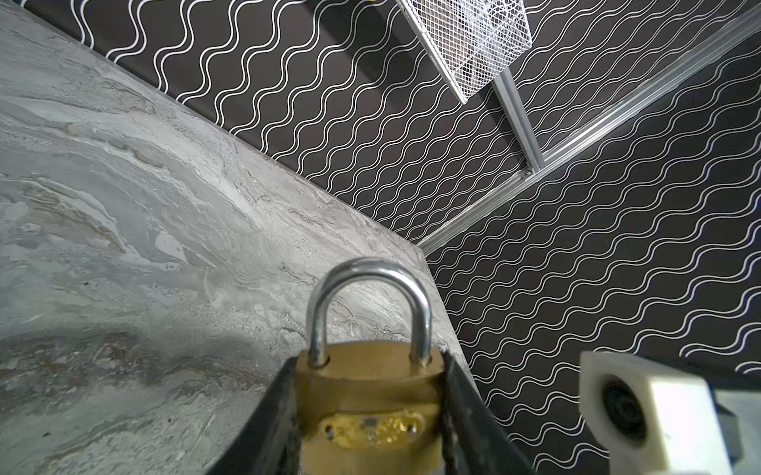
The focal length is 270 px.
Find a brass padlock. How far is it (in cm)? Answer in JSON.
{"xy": [368, 386], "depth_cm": 7.4}
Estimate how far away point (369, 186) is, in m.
0.655
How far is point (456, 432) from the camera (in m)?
0.072
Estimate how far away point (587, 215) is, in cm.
63.7
